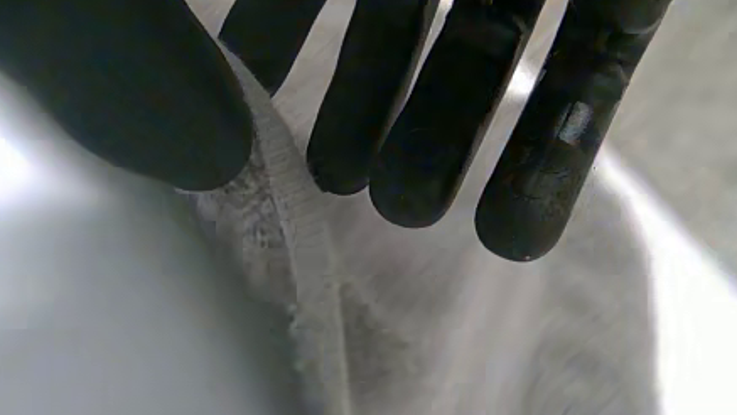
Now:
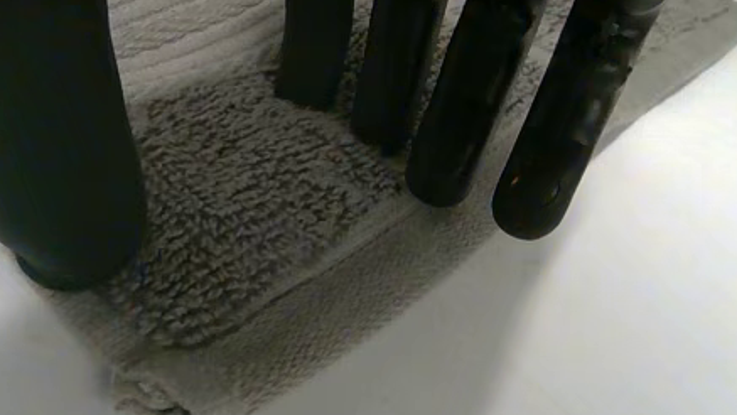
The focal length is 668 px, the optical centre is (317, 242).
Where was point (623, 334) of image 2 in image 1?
out of view
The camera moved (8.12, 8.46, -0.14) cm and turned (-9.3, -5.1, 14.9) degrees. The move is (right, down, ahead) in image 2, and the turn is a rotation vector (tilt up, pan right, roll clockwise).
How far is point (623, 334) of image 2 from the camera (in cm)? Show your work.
In image 1: out of view, so can't triangulate
Estimated depth ≈ 14.3 cm
